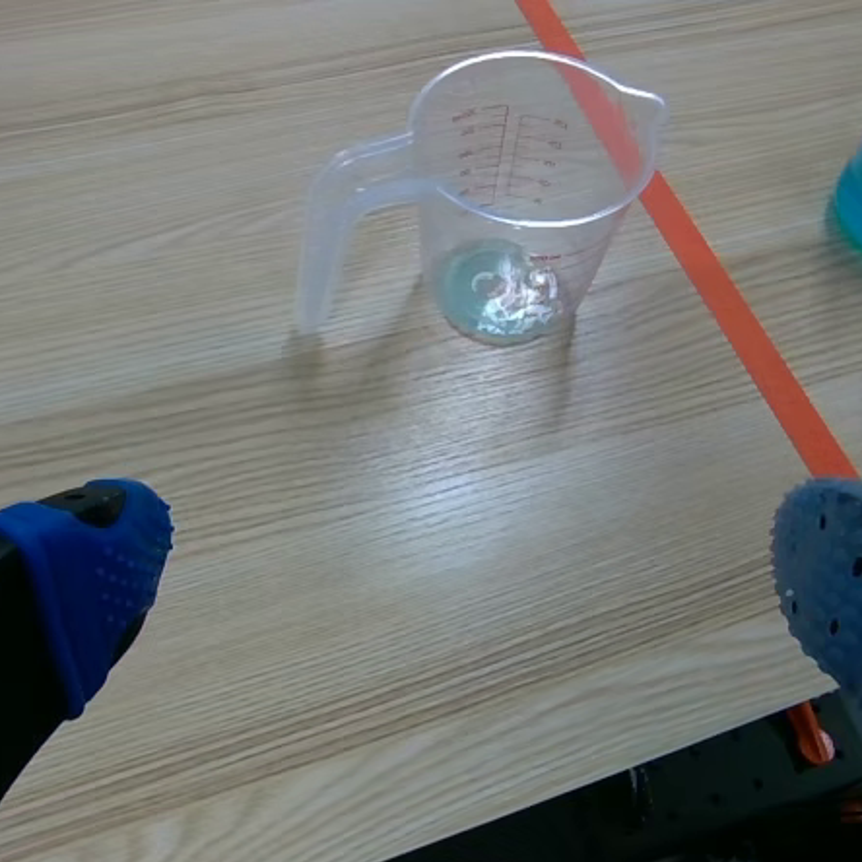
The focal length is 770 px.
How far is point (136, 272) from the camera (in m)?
0.349
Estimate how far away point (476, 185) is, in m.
0.343
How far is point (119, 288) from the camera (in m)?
0.345
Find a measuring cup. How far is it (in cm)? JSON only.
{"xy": [519, 193], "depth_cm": 34.0}
